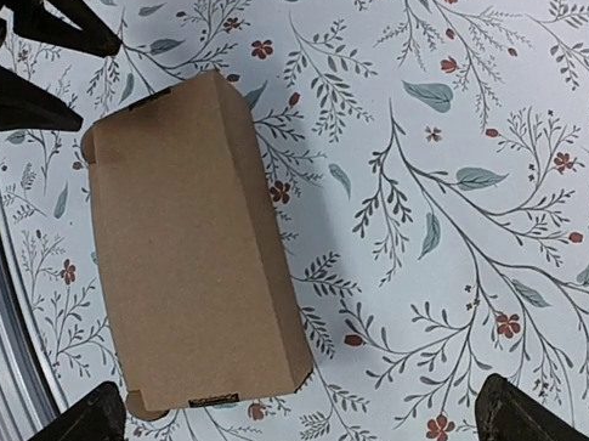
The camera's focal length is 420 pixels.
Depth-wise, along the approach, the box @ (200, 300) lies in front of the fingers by 103 mm.
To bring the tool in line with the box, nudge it left.
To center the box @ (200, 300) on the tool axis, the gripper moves 50 mm to the left and 50 mm down.
